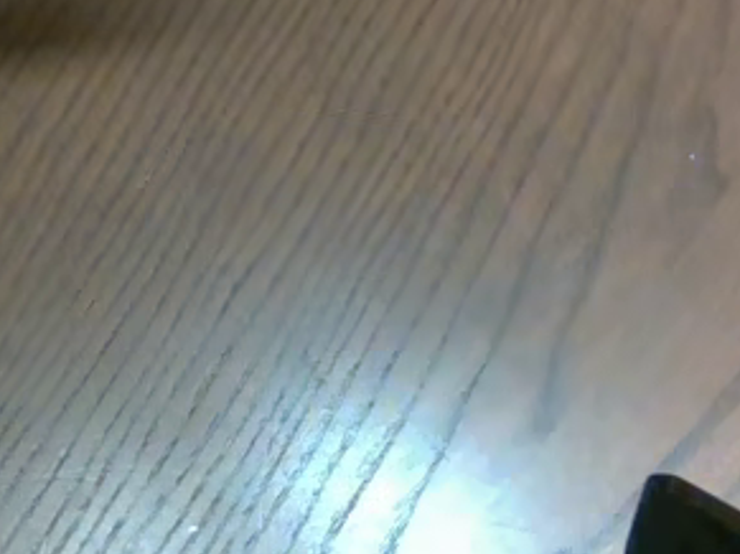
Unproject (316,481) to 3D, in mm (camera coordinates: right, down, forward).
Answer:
(-14, 50, 205)

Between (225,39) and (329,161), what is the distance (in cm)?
3.6

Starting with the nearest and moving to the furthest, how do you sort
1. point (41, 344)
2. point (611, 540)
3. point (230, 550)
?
point (41, 344), point (230, 550), point (611, 540)

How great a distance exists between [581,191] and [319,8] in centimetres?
8.1

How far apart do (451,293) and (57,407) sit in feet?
0.32

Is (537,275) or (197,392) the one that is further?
(537,275)

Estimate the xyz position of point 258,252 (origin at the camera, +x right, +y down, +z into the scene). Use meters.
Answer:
(-0.026, -0.006, 0.187)

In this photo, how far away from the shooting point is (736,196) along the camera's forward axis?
0.23 metres

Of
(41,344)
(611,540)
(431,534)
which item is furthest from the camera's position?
(611,540)

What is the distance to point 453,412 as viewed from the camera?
0.707ft

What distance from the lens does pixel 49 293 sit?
0.561ft

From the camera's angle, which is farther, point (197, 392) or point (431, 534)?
point (431, 534)

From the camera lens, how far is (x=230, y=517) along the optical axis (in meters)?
0.20

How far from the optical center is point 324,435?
203mm

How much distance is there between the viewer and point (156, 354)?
0.601 ft

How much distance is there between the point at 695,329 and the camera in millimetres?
239

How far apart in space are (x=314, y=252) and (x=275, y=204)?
0.049 feet

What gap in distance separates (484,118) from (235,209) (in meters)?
0.06

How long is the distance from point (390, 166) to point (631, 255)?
71 millimetres

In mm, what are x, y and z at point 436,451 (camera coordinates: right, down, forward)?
(15, 44, 216)

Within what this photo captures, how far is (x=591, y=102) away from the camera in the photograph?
0.21m

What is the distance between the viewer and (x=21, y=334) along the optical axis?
170 millimetres
